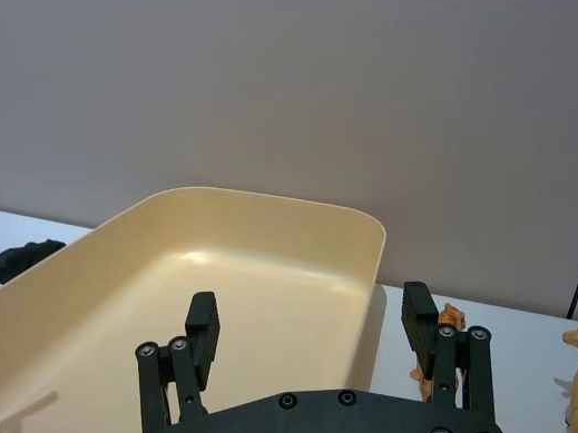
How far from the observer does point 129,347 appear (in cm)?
37.3

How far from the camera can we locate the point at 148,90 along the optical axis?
0.441 meters

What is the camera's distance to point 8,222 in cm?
55.9

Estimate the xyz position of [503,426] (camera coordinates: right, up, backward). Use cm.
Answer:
(15.0, -14.7, -30.4)

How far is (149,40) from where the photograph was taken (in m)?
0.414

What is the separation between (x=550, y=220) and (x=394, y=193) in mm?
132

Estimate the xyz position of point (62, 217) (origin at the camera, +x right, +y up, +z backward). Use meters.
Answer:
(-0.290, -0.001, -0.566)

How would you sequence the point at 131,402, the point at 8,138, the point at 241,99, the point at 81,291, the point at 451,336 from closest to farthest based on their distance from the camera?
the point at 451,336 → the point at 131,402 → the point at 81,291 → the point at 241,99 → the point at 8,138

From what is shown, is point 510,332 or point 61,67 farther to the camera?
point 61,67

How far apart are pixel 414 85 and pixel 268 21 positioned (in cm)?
13.4

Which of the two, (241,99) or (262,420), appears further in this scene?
(241,99)

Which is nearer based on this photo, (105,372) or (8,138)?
(105,372)

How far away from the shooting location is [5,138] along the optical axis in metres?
0.535

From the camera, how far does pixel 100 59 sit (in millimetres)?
442

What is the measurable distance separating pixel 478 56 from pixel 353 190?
0.156m

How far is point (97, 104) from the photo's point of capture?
469 millimetres

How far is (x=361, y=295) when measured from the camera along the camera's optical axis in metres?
0.422

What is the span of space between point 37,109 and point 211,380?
37.1cm

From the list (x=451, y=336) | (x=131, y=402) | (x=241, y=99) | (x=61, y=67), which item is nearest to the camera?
(x=451, y=336)

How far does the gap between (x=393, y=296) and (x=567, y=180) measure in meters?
0.182

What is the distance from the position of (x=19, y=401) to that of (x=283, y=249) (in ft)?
0.837

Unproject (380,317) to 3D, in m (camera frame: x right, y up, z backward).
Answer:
(0.084, -0.093, -0.401)

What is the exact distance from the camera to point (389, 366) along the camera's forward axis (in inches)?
13.78
